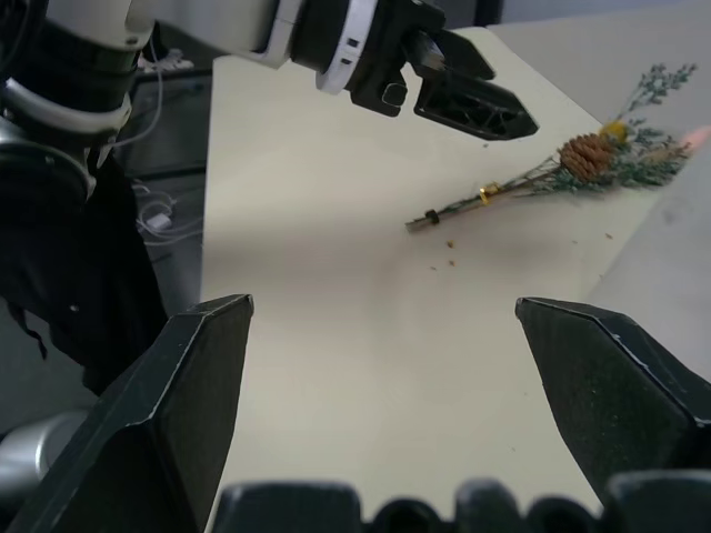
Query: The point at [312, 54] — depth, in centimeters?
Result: 21.8cm
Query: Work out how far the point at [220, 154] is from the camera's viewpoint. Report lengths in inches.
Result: 17.1in
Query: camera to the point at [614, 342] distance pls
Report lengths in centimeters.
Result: 7.1cm
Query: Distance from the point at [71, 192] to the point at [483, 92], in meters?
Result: 0.253m
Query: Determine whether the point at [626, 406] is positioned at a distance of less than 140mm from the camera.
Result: yes
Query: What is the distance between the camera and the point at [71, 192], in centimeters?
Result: 27.3cm
